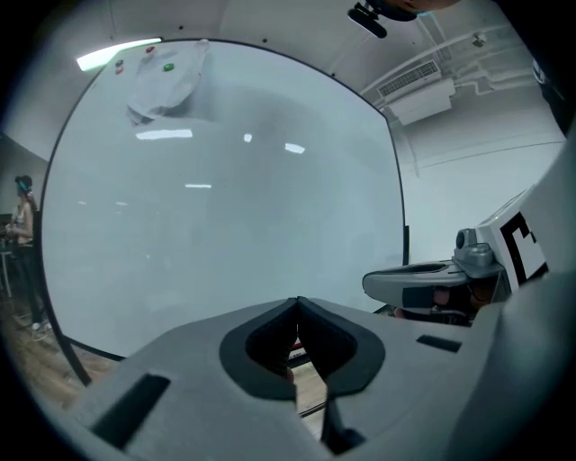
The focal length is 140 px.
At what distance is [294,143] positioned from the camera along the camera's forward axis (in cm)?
27.8

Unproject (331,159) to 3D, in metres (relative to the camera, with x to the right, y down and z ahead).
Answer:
(0.107, -0.185, 0.322)

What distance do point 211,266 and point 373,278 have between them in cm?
23.9

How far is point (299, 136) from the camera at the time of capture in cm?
28.3

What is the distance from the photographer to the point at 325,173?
31.1 cm

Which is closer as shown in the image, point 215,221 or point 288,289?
point 215,221

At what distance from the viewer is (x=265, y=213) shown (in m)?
0.250

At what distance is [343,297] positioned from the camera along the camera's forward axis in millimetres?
331

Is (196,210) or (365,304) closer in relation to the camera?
(196,210)

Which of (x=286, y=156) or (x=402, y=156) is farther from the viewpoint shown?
(x=402, y=156)

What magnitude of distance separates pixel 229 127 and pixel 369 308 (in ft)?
2.051

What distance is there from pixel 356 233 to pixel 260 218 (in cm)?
26.2

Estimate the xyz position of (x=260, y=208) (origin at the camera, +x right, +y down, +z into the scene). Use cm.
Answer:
(-5.5, -4.2, 24.6)

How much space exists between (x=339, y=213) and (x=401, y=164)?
251.7cm

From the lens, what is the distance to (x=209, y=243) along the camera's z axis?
0.209 m

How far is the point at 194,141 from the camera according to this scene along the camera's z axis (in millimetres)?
193

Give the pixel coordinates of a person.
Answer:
[22,235]

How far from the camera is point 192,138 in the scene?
19.0 centimetres

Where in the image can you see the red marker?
[294, 348]
